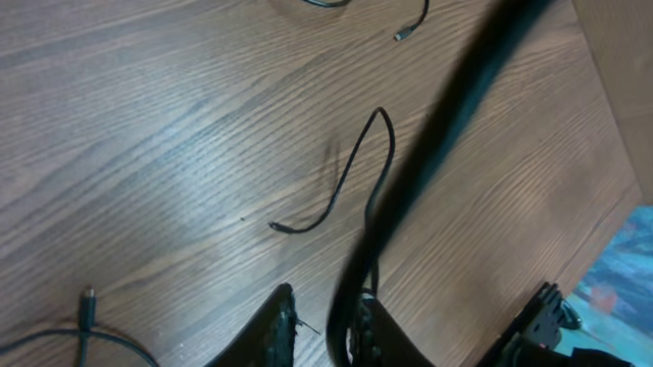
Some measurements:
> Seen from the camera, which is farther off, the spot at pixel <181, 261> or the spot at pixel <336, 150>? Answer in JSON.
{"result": "spot at pixel <336, 150>"}
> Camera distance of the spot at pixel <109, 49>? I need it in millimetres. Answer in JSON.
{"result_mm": 308}
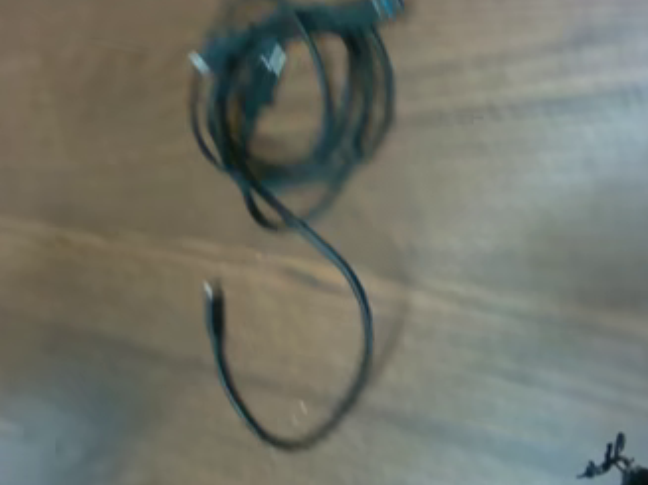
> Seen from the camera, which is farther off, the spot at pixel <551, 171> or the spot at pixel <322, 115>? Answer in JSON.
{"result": "spot at pixel <322, 115>"}
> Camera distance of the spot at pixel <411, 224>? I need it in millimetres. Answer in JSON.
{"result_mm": 330}
